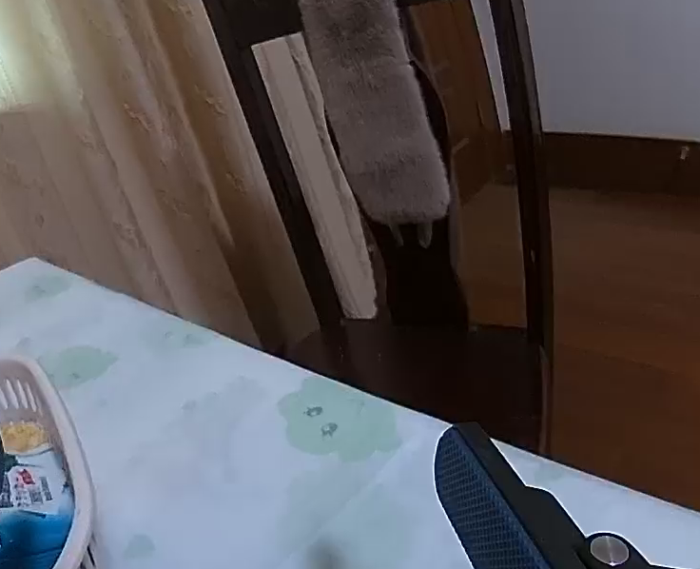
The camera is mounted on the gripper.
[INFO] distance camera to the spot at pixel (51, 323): 396 mm
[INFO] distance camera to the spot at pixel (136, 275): 1101 mm
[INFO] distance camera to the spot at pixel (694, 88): 1635 mm
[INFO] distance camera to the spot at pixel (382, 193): 681 mm
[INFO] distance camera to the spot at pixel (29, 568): 141 mm
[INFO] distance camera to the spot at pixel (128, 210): 1050 mm
